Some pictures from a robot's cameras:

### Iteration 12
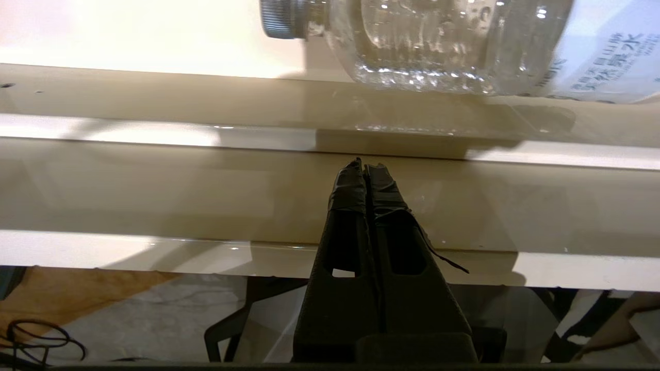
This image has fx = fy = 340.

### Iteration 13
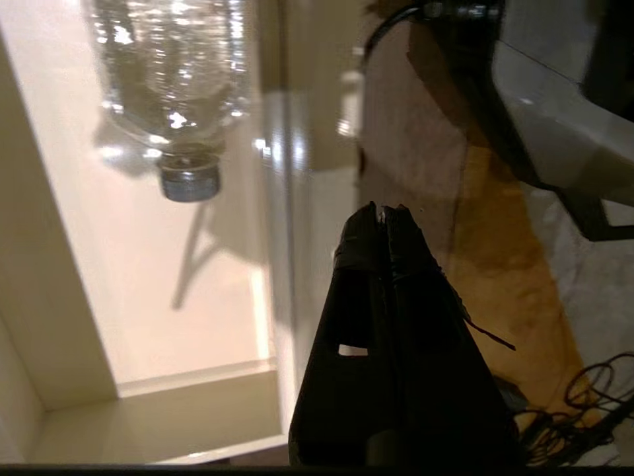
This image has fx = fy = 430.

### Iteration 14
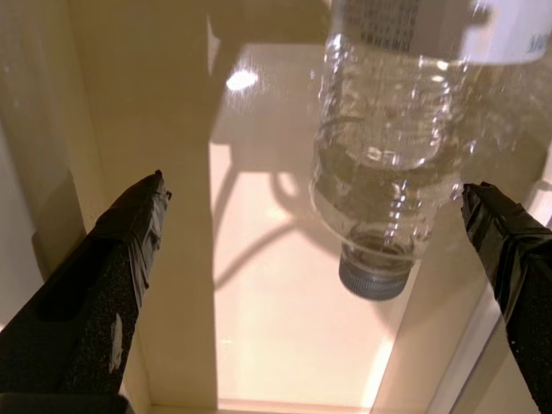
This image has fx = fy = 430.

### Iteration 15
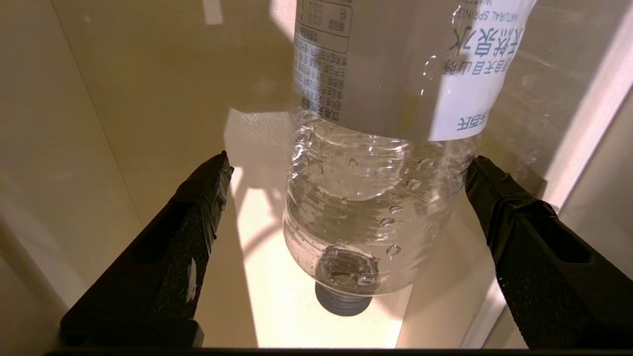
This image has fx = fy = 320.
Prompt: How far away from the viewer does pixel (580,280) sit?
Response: Approx. 7.1 cm.

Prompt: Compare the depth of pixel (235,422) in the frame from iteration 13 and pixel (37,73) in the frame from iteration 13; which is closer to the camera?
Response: Pixel (37,73) in the frame from iteration 13.

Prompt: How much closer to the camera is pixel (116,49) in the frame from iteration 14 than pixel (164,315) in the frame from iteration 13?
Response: 13.9 cm.

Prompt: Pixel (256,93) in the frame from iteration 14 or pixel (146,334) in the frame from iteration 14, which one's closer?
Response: Pixel (256,93) in the frame from iteration 14.

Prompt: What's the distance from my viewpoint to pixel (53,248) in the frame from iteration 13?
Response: Approx. 27.2 cm.

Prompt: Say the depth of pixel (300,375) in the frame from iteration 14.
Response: Approx. 28.6 cm.

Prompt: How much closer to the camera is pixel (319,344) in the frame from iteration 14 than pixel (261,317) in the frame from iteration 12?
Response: 17.4 cm.

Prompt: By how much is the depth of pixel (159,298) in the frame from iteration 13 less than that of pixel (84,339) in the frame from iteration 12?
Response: 60.3 cm.

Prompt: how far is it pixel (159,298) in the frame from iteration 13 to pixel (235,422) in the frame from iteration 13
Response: Approx. 10.1 cm.

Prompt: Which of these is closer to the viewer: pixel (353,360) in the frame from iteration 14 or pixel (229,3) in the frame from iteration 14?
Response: Pixel (229,3) in the frame from iteration 14.

